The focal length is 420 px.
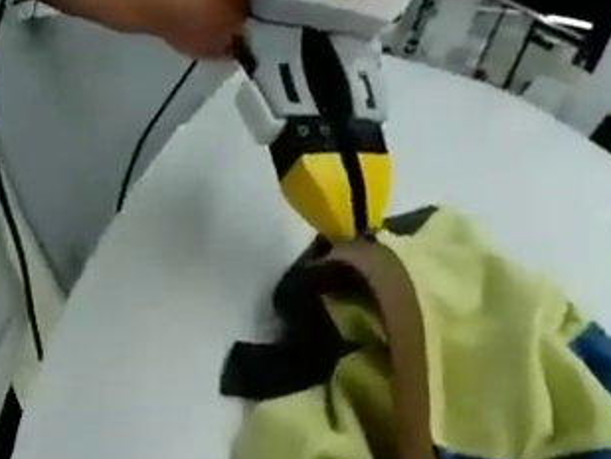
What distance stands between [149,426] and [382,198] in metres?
0.14

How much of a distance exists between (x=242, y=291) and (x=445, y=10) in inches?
227.46

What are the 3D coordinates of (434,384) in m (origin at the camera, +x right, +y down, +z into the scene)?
(0.041, 0.050, 0.124)

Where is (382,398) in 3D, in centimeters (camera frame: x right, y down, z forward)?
(2.5, 5.6, 12.8)

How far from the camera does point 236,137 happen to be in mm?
454

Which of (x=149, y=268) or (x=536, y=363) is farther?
(x=149, y=268)

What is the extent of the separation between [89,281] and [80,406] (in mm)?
89

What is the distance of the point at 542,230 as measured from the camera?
1.226ft

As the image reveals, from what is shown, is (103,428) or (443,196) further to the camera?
(443,196)

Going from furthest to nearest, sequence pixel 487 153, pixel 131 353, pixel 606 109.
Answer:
pixel 606 109 > pixel 487 153 > pixel 131 353

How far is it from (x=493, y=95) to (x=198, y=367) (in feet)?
4.62

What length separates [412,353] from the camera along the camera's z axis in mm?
128

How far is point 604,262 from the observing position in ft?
1.14

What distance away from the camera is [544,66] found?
4.51 metres

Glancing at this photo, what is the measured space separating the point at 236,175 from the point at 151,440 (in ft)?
0.83

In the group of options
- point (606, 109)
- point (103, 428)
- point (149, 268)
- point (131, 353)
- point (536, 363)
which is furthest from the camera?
point (606, 109)

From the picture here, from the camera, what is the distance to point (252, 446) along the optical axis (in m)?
0.13

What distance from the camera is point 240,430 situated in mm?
150

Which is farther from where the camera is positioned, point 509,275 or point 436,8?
point 436,8

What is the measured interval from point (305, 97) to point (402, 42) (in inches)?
224.16

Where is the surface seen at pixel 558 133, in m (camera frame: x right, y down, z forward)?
(0.681, -0.322, 1.035)

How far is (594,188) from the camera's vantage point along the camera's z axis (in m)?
0.60

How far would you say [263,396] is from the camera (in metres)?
0.16
